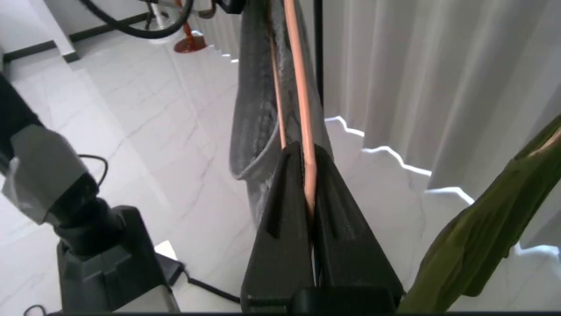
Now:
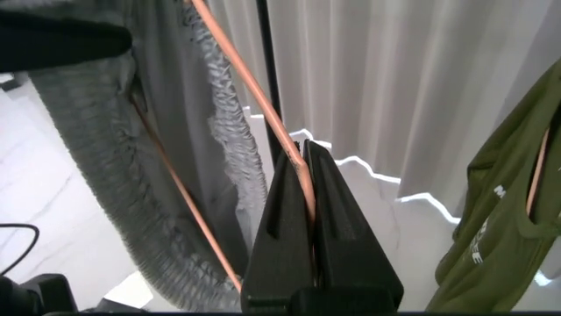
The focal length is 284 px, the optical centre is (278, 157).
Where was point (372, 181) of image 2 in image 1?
[402, 171]
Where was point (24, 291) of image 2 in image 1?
[114, 216]
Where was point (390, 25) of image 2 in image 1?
[436, 16]
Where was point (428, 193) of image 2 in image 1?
[458, 187]
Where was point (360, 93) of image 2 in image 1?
[399, 83]
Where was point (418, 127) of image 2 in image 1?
[454, 120]
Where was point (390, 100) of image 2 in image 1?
[429, 92]
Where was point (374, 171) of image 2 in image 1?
[405, 162]
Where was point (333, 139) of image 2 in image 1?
[366, 128]
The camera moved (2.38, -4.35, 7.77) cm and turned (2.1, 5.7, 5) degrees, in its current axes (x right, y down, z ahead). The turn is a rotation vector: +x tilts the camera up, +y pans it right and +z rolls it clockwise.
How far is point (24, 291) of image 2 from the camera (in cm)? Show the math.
Same point in image 1: (114, 216)
Lens distortion: small
Corrected for the turn = (114, 216) rotated by (-2.1, -5.7, -5) degrees = (79, 248)
Parallax in x = 79 - 24 = 55 px
Pixels from centre = 79 - 278 = -199 px
Depth = (focal length · move right - pixels from centre · move ahead) / parallax = (284 · 2.38 - (-199) · 7.77) / 55 = (675.92 - (-1546.23)) / 55 = 2222.15 / 55 = 40.4 cm
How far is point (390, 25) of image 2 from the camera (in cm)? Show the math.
Same point in image 1: (436, 16)
Lens distortion: small
Corrected for the turn = (436, 16) rotated by (-2.1, -5.7, -5) degrees = (387, 24)
Parallax in x = 387 - 390 = -3 px, too small to triangulate
Depth by eye ≈ 102.4 cm
